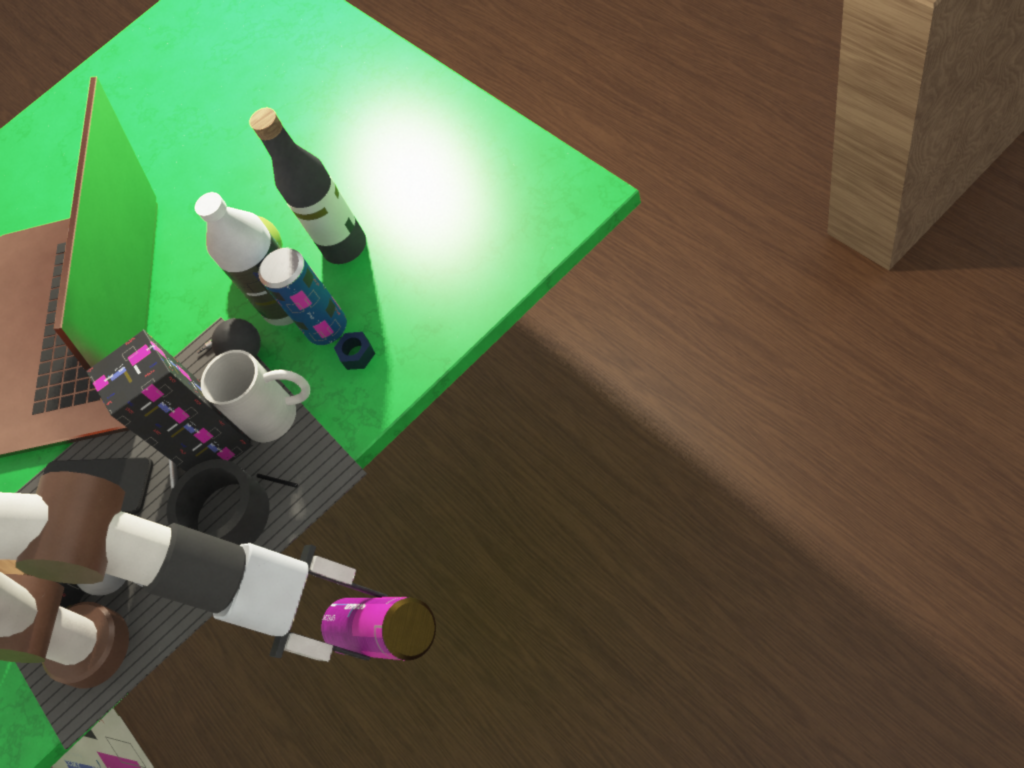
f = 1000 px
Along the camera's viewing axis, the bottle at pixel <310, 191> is 1.13 metres out.
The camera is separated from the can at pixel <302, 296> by 1.10 metres.
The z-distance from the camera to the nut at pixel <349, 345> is 1.17 metres.
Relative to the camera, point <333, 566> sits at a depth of 0.89 metres.
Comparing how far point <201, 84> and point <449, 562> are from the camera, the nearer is point <201, 84>.
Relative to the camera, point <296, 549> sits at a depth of 2.01 metres.
